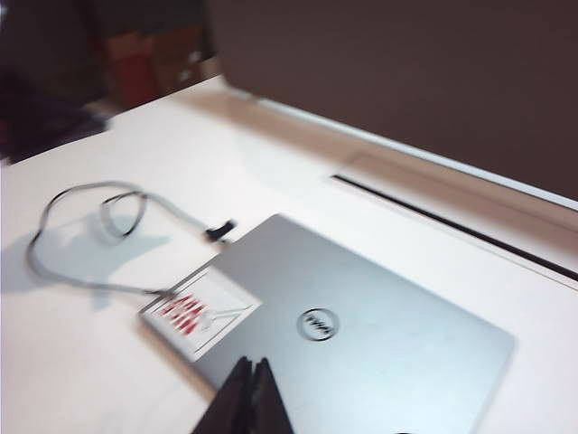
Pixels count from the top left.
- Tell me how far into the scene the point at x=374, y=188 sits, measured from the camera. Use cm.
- 64.9 cm.
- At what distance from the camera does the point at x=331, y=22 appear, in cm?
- Looks like 66.6 cm.
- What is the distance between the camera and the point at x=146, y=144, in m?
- 0.788 m.
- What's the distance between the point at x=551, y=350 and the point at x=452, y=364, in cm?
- I get 11.7 cm.
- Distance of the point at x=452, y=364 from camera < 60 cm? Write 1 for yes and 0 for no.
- 1
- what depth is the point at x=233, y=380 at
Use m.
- About 0.088 m from the camera.
